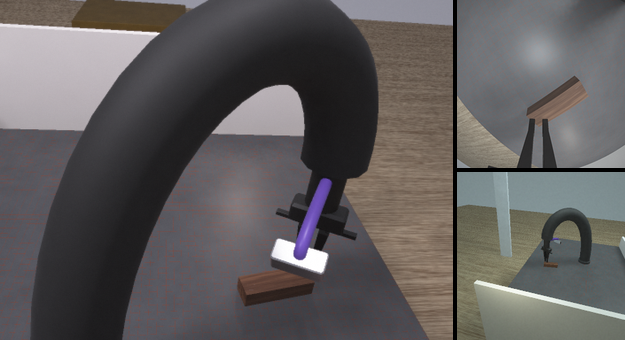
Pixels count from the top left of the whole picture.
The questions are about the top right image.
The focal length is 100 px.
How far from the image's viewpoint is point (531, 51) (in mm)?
135

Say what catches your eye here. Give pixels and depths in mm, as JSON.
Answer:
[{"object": "block", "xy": [557, 101], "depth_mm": 143}]

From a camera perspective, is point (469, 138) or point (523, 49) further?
point (469, 138)

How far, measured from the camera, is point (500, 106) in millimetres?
171

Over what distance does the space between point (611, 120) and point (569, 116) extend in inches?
5.39

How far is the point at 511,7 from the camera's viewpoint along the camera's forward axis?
0.349 feet

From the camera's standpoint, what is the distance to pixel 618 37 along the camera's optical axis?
124mm

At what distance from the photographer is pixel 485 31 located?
4.63 inches

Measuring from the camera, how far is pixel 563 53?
0.14 meters

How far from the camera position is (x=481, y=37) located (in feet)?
0.40

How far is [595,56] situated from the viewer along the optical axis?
0.456 feet

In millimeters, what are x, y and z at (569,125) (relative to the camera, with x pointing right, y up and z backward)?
(63, -90, -196)

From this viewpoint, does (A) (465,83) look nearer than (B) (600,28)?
No

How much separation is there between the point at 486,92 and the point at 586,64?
17.8cm

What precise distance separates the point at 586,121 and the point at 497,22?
257mm

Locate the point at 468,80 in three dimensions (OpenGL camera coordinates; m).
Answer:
(-0.135, 0.007, -0.148)

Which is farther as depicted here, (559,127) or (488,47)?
(559,127)

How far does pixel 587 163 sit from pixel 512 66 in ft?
1.68
